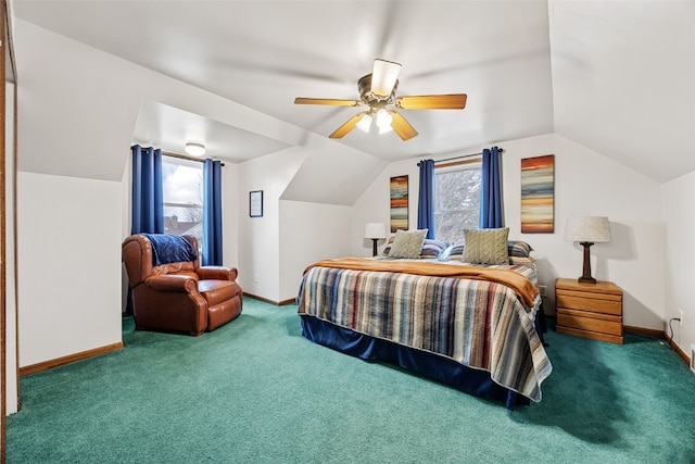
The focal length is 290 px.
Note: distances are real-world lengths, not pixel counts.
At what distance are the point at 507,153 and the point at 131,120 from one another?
419 centimetres

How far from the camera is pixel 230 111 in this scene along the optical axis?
9.59 feet

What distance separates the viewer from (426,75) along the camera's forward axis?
2289mm

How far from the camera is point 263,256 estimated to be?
4.52 m

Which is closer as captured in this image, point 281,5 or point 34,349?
point 281,5

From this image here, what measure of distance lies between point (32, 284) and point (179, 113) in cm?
181

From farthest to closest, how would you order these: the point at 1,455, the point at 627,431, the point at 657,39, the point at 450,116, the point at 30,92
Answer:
the point at 450,116
the point at 30,92
the point at 627,431
the point at 657,39
the point at 1,455

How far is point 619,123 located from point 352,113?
2.25 meters

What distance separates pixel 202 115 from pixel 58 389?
2.38 m

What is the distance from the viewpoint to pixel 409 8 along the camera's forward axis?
161 cm

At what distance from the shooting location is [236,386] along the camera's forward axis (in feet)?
6.76

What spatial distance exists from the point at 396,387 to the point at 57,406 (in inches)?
84.8

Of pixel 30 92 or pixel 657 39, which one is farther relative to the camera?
pixel 30 92

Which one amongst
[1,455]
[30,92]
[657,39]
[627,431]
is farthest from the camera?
[30,92]

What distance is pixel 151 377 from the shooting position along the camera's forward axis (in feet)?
7.13

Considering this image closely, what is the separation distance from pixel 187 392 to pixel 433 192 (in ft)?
12.6

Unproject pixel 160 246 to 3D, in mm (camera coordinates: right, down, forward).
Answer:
(-2189, 165, 3430)

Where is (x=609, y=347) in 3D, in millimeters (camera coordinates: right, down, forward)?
(2419, 1062, 2707)

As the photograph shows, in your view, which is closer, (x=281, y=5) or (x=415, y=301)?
(x=281, y=5)

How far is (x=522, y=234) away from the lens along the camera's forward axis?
3814 mm

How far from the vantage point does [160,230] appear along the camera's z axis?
3869 mm

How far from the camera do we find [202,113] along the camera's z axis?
2.73 m

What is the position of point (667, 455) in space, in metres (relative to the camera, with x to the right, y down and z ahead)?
(1.53, 1.07, 1.41)
